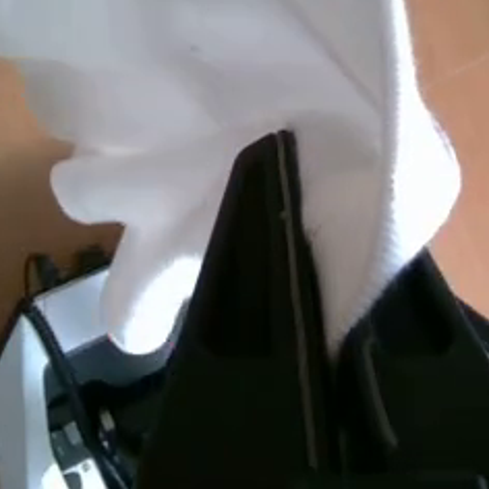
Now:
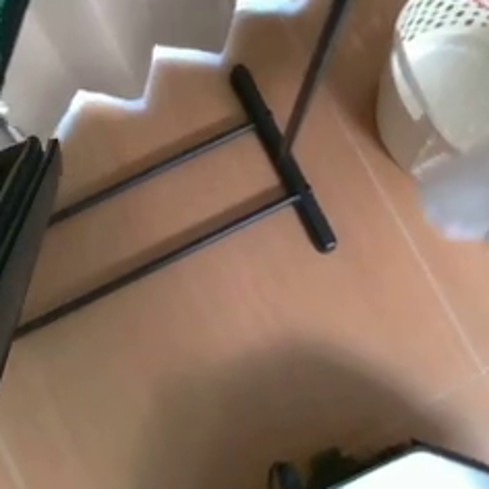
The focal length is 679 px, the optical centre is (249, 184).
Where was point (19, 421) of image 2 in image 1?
out of view
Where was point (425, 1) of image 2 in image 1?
out of view
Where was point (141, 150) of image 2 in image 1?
out of view
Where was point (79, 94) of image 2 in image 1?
out of view
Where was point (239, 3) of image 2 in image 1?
out of view
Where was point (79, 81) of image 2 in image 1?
out of view
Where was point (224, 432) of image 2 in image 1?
out of view
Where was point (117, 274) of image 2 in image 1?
out of view
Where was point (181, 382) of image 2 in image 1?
out of view
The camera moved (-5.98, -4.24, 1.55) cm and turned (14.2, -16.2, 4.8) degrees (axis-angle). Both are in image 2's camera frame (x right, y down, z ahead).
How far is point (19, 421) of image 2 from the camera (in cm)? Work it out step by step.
In image 1: out of view, so can't triangulate
Estimated depth ≈ 119.9 cm
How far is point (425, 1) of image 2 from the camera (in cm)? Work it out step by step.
In image 1: out of view, so can't triangulate
Estimated depth ≈ 115.5 cm
